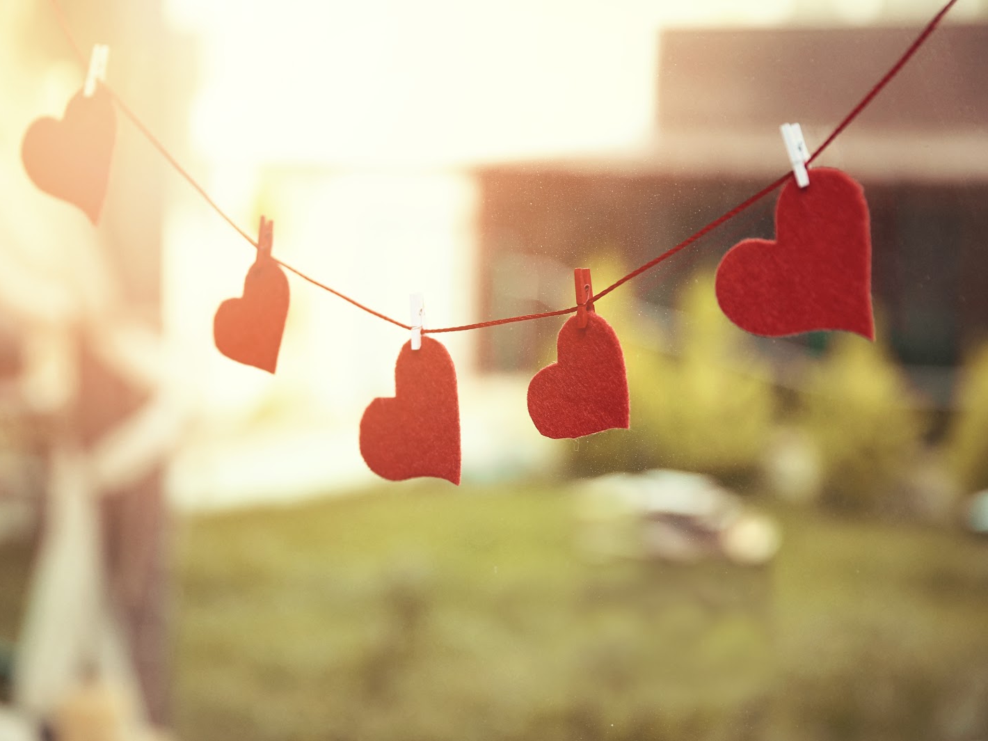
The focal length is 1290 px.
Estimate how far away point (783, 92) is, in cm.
48.0
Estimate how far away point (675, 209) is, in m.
0.481
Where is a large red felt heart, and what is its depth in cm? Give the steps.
Pixel: (804, 264)
Endpoints: (751, 330), (860, 186)
Size in pixels = sqrt((860 - 751)^2 + (330 - 186)^2) = 181 px
Physical size: about 5.8 cm
Distance = focal length * physical size / size in pixels = 1290 * 5.8 / 181 = 41.3 cm
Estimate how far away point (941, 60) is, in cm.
49.0
